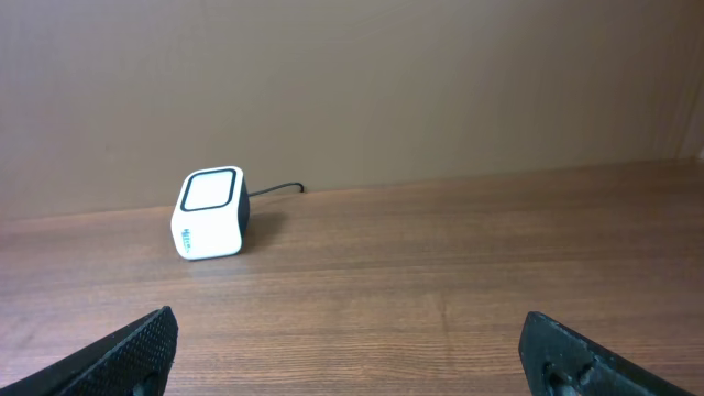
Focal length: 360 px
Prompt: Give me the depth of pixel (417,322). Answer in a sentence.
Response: The distance from the camera to pixel (417,322) is 34.3 cm.

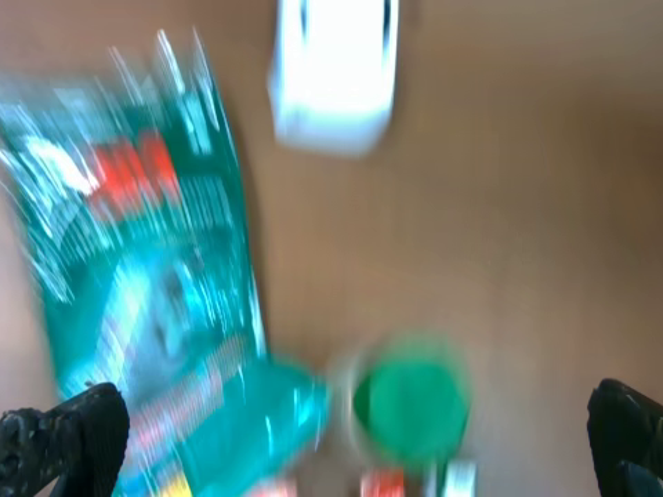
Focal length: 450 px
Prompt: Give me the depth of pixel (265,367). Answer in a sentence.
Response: The distance from the camera to pixel (265,367) is 26.9 cm.

